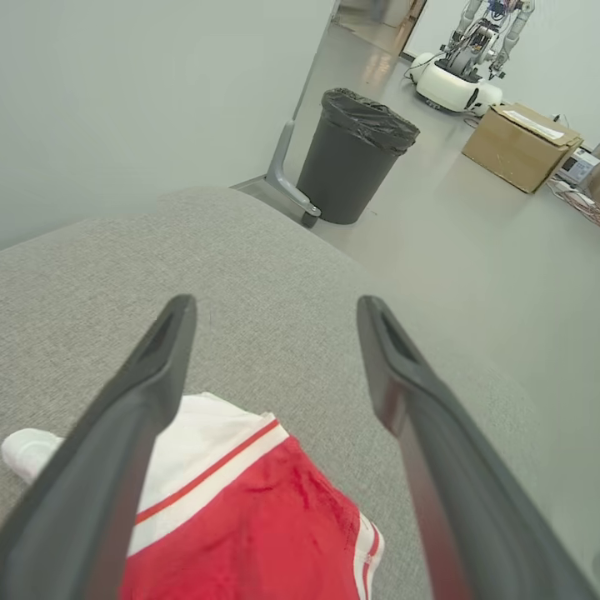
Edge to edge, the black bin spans 236mm.
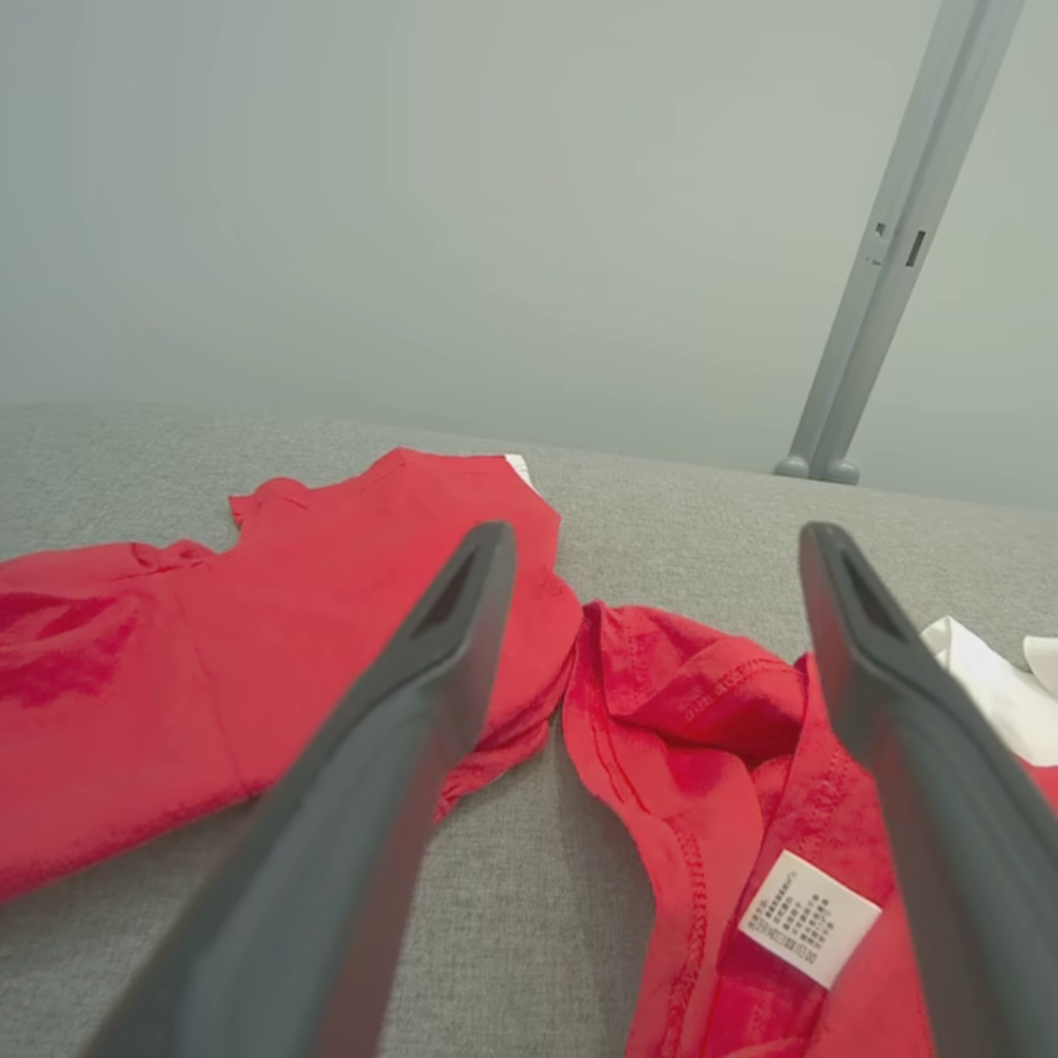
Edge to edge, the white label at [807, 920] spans 31mm.
